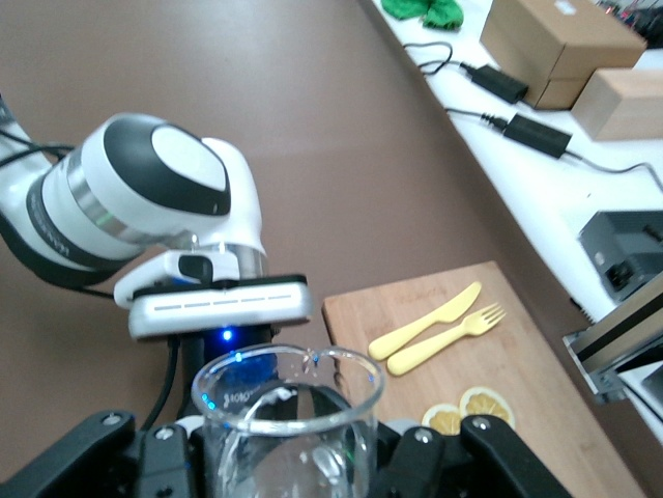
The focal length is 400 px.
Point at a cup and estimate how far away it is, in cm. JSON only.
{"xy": [288, 410], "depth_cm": 13.7}
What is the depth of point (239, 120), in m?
0.704
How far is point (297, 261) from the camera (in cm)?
53.1
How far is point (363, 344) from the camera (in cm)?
44.7
